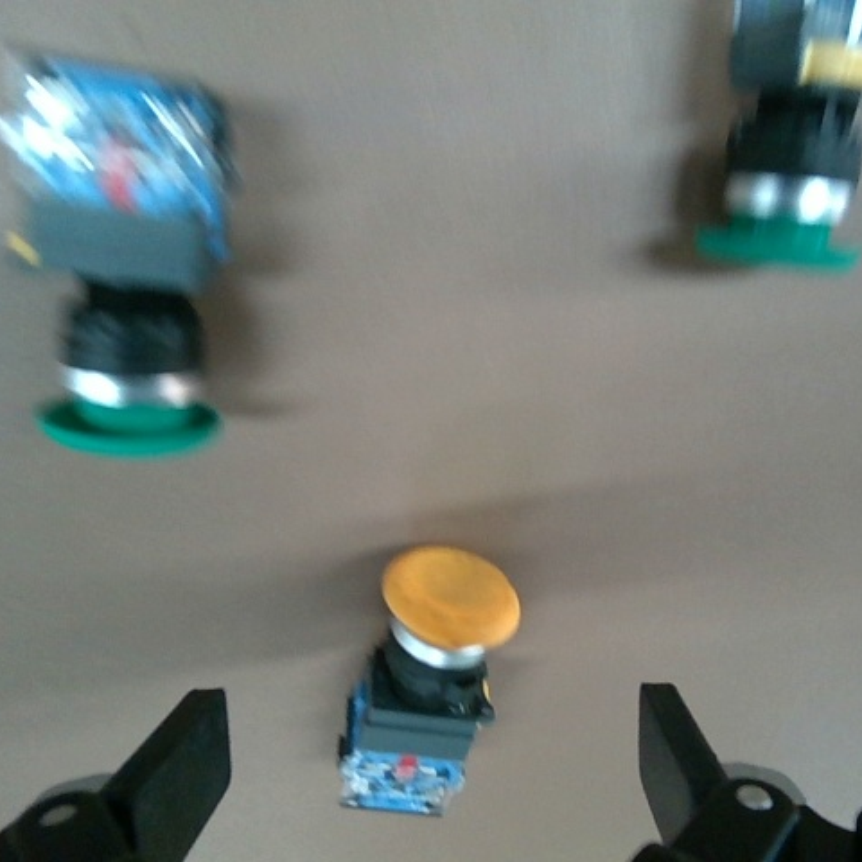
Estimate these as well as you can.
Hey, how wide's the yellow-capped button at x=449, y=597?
For the yellow-capped button at x=449, y=597, the width is 1.4 inches.
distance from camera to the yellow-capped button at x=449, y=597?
In camera coordinates, the yellow-capped button at x=449, y=597 has a depth of 7.4 inches.
